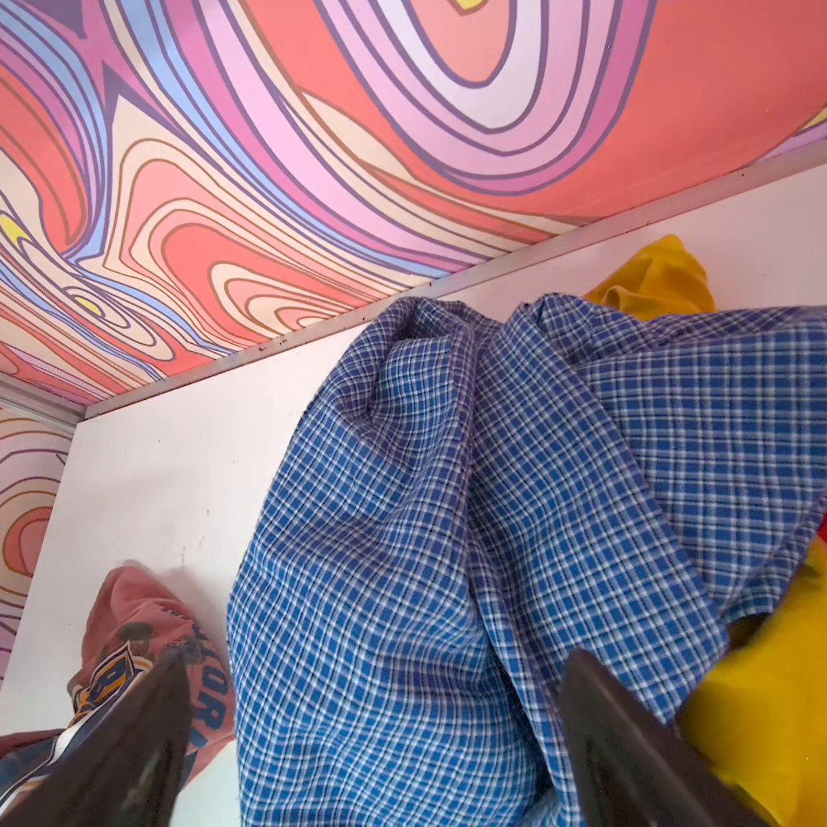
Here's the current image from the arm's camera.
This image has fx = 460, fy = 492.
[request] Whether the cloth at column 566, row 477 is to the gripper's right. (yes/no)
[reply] yes
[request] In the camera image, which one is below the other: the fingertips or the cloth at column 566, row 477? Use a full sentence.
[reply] The fingertips appear below the cloth at column 566, row 477 in the camera image.
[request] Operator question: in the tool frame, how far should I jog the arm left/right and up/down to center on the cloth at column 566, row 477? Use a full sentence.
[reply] To center the cloth at column 566, row 477 on the tool axis, the gripper moves 3 in to the right and 1 in down.
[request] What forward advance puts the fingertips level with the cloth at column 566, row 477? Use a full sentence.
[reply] Along the tool axis, the cloth at column 566, row 477 sits beyond the tool tip by 4 in.
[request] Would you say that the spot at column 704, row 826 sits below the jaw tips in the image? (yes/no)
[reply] Yes.
